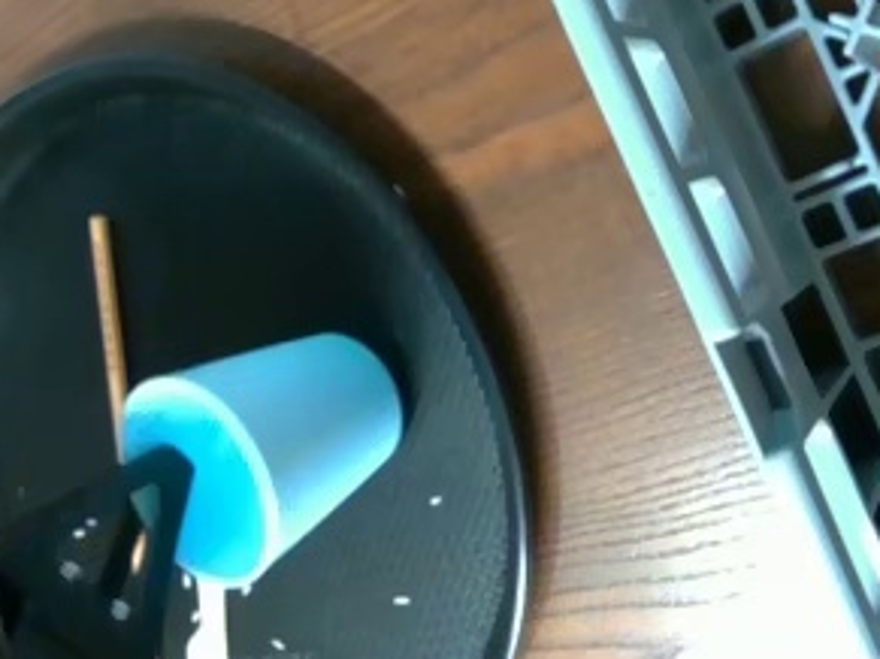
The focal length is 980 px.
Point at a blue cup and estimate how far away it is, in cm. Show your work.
Pixel: (282, 415)
Endpoints: (193, 484), (396, 390)
Span in pixels = sqrt((396 - 193)^2 + (484 - 390)^2) = 224 px
True span: about 8.1 cm
Distance = focal length * true span / span in pixels = 980 * 8.1 / 224 = 35.4 cm
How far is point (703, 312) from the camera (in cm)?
23.3
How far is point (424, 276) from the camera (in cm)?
37.8
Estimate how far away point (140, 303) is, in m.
0.449
